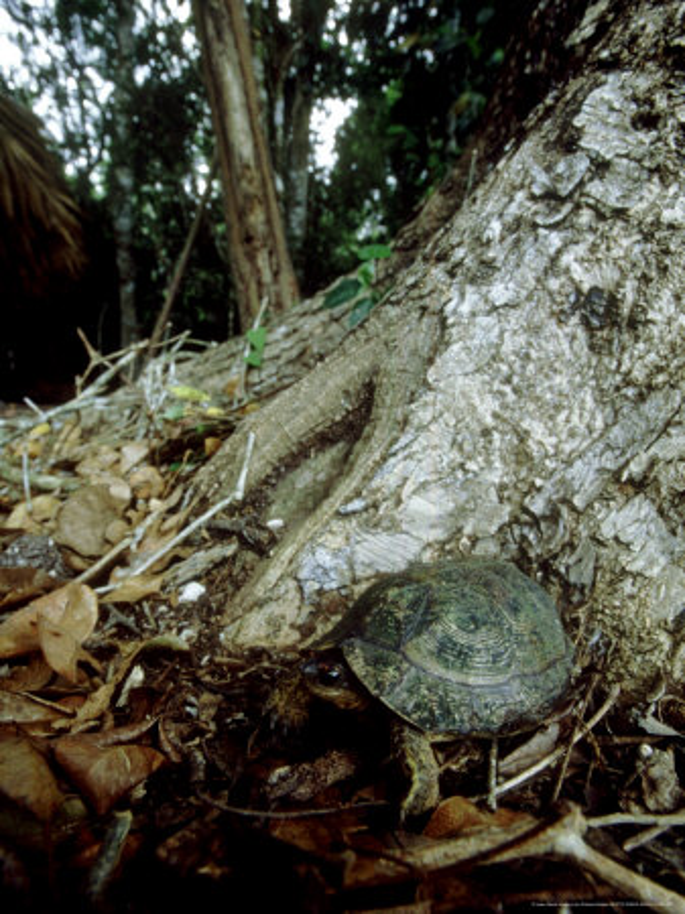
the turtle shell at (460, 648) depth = 358 mm
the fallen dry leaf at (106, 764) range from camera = 298 mm
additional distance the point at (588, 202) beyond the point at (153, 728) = 105 mm
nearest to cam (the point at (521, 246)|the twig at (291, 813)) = the twig at (291, 813)
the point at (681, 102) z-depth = 440 mm
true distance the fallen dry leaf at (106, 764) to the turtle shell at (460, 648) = 207 mm
